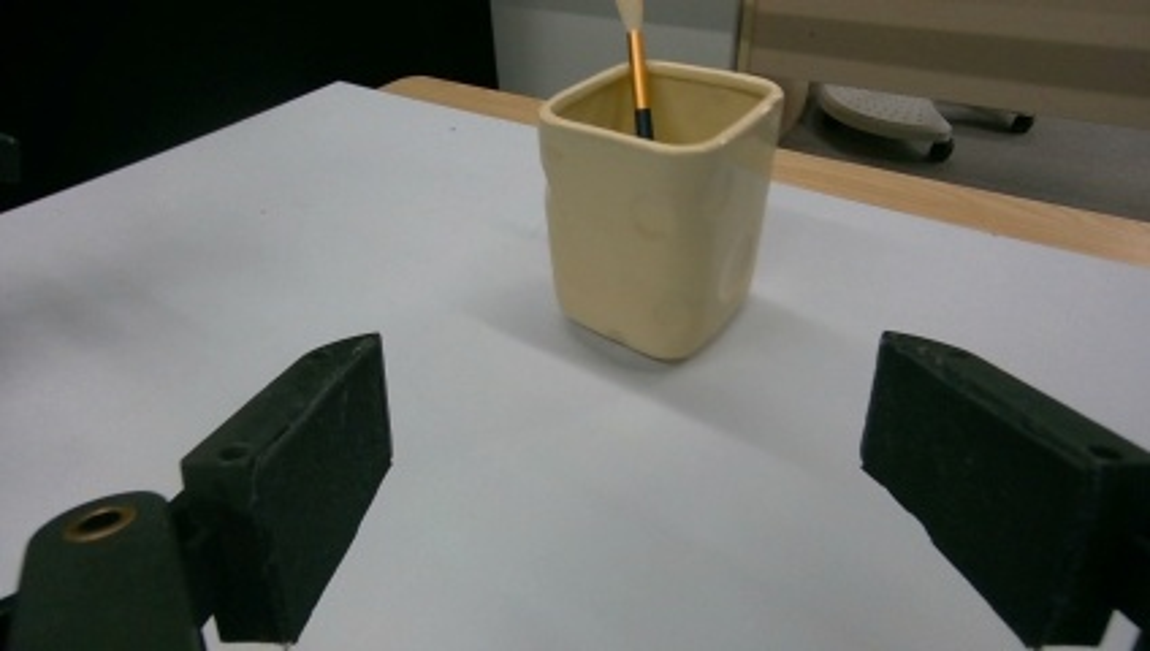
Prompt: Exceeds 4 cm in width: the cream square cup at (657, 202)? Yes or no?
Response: yes

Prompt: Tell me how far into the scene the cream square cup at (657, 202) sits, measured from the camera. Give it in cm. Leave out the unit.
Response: 21.4

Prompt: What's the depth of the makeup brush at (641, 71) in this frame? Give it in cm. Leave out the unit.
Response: 26.4

